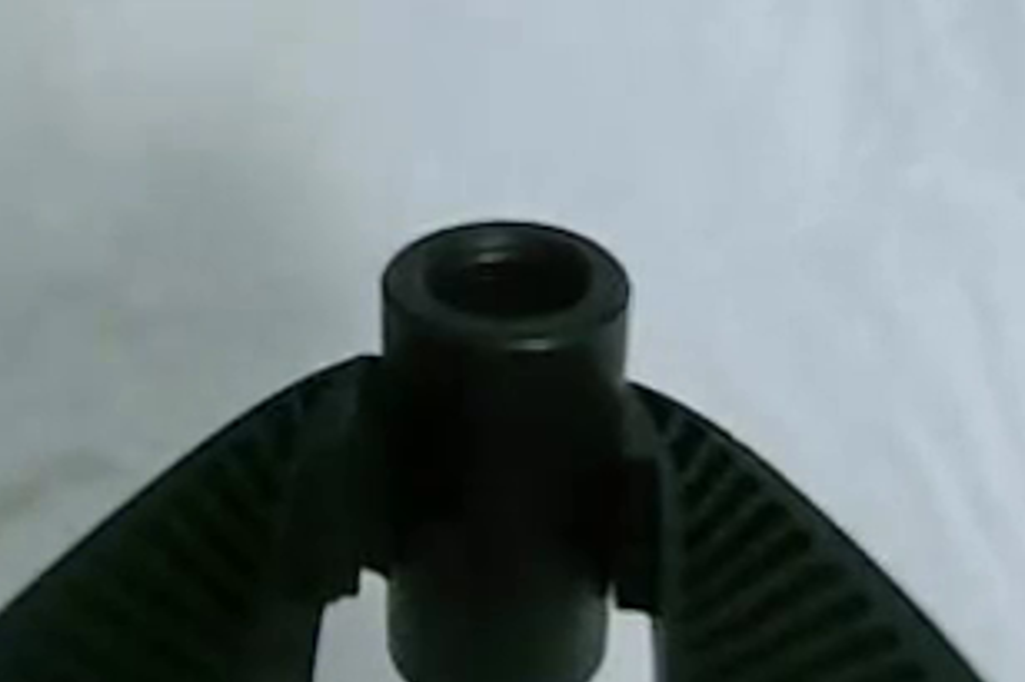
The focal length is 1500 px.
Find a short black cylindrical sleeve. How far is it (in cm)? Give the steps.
Location: (504, 370)
Edges: (384, 464), (620, 473)
Apparent size = sqrt((620 - 384)^2 + (473 - 464)^2) = 236 px
Real size: about 2.0 cm
Depth = focal length * real size / apparent size = 1500 * 2.0 / 236 = 12.7 cm
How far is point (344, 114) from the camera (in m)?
0.189
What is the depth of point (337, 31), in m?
0.189
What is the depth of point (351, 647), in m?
0.185
